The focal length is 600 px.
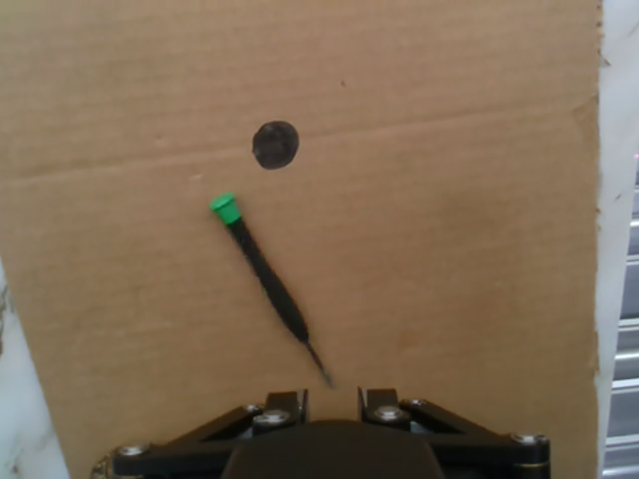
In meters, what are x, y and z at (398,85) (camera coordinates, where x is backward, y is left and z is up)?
(-0.273, -0.036, 0.070)

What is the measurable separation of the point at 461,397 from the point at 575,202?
4.73 inches

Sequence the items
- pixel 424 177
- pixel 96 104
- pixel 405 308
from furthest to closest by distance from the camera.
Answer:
1. pixel 405 308
2. pixel 424 177
3. pixel 96 104

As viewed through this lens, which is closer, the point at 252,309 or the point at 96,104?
the point at 96,104

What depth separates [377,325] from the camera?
31.0 centimetres

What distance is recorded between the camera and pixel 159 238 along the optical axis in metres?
0.287

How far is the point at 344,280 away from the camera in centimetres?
30.1

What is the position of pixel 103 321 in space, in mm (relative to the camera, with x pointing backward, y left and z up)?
(-298, 105, -40)

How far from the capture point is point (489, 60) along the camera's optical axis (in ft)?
0.894

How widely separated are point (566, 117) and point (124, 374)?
0.252 meters

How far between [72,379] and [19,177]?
104mm

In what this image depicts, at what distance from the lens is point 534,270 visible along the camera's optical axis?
0.309 meters

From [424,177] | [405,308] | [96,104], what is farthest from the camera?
[405,308]

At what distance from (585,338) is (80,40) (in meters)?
0.289

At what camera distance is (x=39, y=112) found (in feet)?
0.872

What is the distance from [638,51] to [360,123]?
13.9 centimetres

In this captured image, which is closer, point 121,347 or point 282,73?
point 282,73

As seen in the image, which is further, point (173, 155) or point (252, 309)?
point (252, 309)

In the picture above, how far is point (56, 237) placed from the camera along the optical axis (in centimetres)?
28.4

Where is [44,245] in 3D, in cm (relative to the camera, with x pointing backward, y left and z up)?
(-28.5, 12.7, -0.3)

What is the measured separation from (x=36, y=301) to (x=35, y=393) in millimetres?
54

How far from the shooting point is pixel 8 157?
0.891 ft

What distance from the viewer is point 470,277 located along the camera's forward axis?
1.004ft
